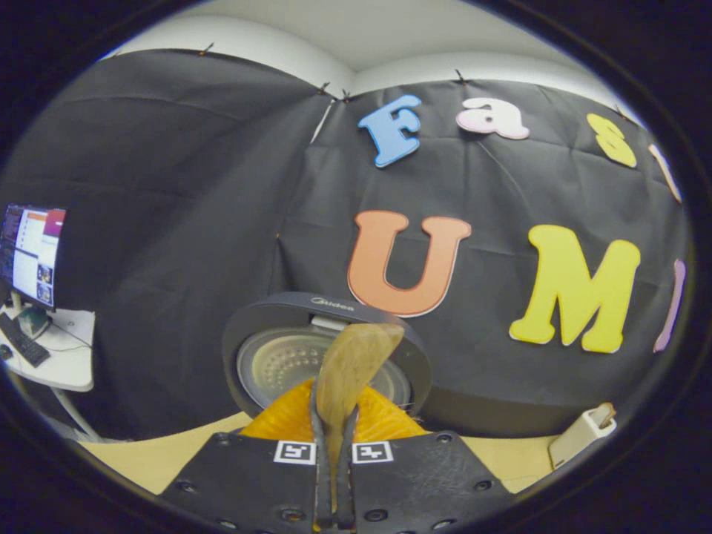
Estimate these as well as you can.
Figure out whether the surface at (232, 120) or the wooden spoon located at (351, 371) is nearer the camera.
the wooden spoon located at (351, 371)
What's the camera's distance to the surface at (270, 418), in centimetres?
~8.2 cm
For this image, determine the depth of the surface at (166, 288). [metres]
~0.662 m
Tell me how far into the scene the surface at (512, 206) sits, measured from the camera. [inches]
~20.7 in
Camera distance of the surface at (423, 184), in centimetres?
~67.2 cm
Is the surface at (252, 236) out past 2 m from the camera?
no
